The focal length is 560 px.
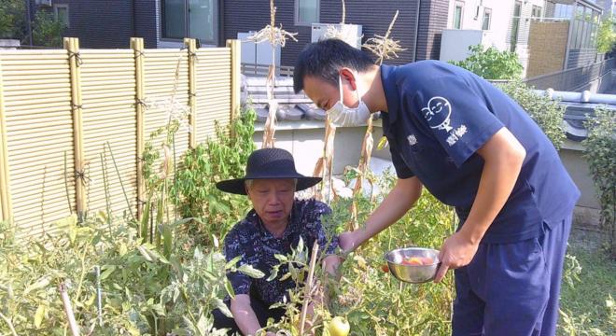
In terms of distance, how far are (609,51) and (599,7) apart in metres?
3.38

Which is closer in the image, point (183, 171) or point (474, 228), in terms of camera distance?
point (474, 228)

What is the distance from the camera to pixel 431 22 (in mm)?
9516

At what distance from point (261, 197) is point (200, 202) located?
2.37m

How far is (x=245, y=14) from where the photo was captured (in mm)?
11430

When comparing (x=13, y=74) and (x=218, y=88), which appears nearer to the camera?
(x=13, y=74)

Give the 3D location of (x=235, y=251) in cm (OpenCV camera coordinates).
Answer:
(-28, 33, 216)

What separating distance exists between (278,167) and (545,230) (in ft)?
3.14

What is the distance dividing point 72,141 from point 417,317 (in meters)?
2.81

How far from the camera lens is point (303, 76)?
66.0 inches

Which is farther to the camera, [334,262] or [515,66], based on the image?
[515,66]

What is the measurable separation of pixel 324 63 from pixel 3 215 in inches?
109

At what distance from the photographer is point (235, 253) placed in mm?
2162

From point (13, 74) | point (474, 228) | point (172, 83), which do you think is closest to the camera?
point (474, 228)

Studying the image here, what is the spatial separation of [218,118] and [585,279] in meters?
3.15

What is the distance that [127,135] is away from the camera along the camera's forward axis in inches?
163

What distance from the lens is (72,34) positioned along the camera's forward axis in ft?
48.3

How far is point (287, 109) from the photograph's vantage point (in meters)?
5.42

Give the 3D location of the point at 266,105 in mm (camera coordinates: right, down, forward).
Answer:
(-400, -607, 5348)

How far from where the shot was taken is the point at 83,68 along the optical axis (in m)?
3.77

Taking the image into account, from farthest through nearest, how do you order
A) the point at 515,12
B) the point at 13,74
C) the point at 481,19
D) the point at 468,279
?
the point at 515,12 → the point at 481,19 → the point at 13,74 → the point at 468,279

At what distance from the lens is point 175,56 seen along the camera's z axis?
4.36 metres

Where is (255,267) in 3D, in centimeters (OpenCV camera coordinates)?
(-20, 39, 216)
